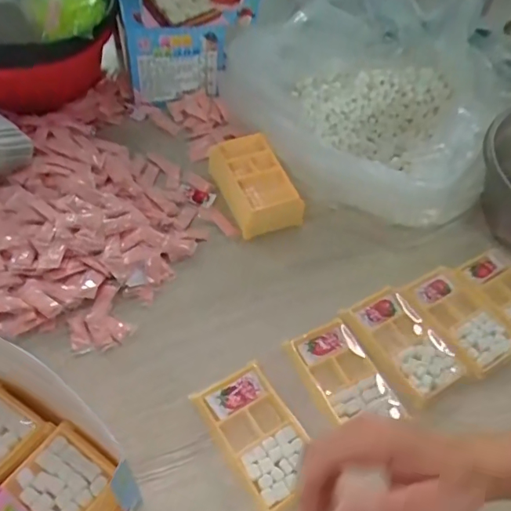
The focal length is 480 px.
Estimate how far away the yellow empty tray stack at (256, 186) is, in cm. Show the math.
Edge pixels: (232, 139), (278, 230)
Actual size ≈ 13.5 cm
Apparent size = √((278 - 232)² + (230 - 139)²) = 102 px
Depth = focal length × actual size / apparent size = 480 × 13.5 / 102 = 63.5 cm
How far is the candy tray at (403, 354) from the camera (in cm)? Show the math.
Edge pixels: (368, 297), (442, 391)
Actual size ≈ 13.2 cm
Apparent size = √((442 - 368)² + (391 - 297)²) = 120 px
Depth = focal length × actual size / apparent size = 480 × 13.2 / 120 = 52.8 cm
